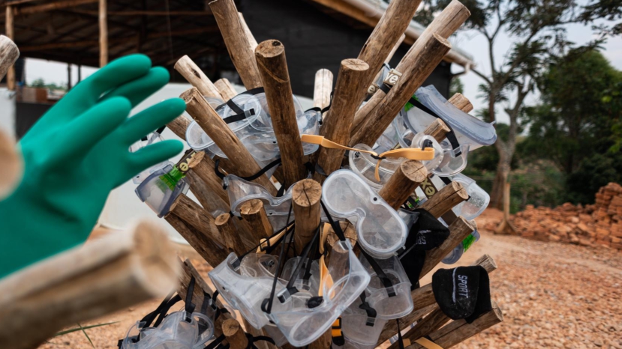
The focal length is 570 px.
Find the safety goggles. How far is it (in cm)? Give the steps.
Position in the image: (318, 293)
Edges: (281, 331), (356, 255)
Span in the image = √((356 − 281)² + (331 − 255)²) = 107 px
Actual span ≈ 15.5 cm
Distance = focal length × actual span ÷ span in the image = 570 × 15.5 ÷ 107 = 82.6 cm
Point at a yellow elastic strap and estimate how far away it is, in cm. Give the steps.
Position in the image: (391, 153)
Edges: (301, 139), (432, 158)
Span in the image = √((432 − 301)² + (158 − 139)²) = 132 px
Actual span ≈ 21.9 cm
Distance = focal length × actual span ÷ span in the image = 570 × 21.9 ÷ 132 = 94.6 cm
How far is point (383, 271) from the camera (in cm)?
92.6
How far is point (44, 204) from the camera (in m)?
0.54
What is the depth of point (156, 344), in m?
1.06
